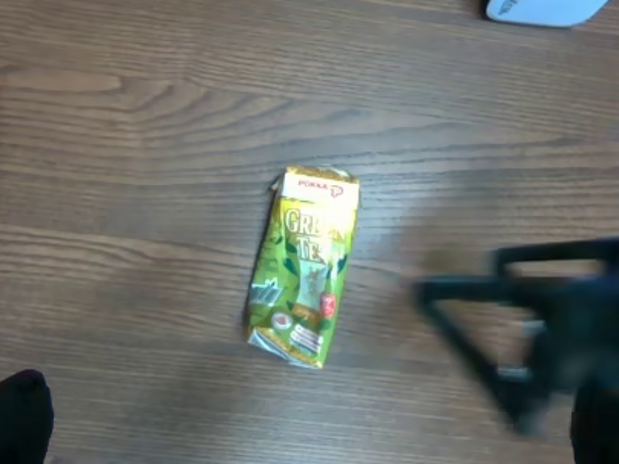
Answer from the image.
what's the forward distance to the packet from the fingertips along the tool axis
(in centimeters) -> around 22.3cm
